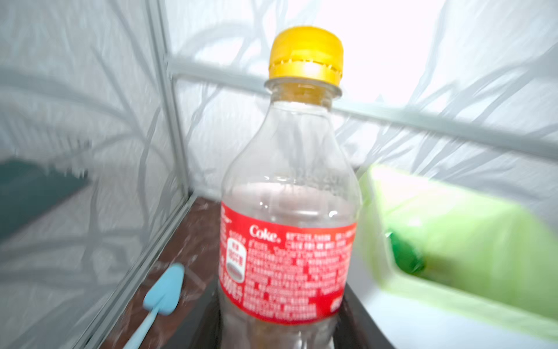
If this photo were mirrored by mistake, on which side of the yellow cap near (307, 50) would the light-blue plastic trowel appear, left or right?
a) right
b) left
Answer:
a
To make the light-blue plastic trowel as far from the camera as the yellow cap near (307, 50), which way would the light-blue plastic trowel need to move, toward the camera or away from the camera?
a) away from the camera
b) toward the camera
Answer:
b
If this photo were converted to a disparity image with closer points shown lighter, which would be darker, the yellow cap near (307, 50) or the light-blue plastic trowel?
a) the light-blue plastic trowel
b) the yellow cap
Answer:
a
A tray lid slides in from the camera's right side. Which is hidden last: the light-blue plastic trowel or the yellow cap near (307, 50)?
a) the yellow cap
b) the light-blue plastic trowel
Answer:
b
